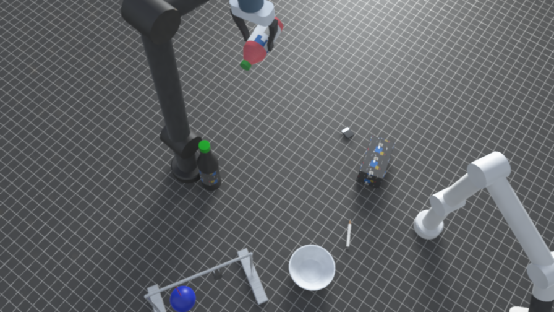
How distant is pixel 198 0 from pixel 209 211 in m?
0.677

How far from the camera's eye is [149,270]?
1446 mm

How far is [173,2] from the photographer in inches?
40.16

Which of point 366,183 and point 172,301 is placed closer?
point 172,301

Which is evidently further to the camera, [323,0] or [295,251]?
[323,0]

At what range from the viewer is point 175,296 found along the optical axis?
131.8 cm

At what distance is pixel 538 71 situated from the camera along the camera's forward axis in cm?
181.4

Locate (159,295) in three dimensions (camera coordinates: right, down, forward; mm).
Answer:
(-321, 380, 1402)

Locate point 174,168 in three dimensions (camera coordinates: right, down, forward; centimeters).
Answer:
(-31.0, 3.8, 155.9)

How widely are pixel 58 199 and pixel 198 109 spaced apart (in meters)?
0.513

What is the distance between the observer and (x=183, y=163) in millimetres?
1500

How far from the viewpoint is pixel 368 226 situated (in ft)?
5.003

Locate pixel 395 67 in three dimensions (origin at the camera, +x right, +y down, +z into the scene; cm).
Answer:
(41.6, -30.9, 180.6)

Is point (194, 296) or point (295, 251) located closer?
point (194, 296)

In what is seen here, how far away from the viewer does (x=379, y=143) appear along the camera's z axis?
1.574m

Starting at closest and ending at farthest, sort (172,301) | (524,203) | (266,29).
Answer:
(172,301), (266,29), (524,203)

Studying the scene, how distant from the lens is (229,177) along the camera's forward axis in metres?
1.589

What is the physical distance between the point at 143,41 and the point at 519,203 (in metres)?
0.881

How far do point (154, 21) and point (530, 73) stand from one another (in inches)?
55.18

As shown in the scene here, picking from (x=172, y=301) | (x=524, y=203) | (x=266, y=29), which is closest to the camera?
(x=172, y=301)

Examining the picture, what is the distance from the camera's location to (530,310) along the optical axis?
1212mm

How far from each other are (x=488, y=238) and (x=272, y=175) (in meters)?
0.669

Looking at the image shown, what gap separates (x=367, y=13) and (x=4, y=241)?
1435 millimetres
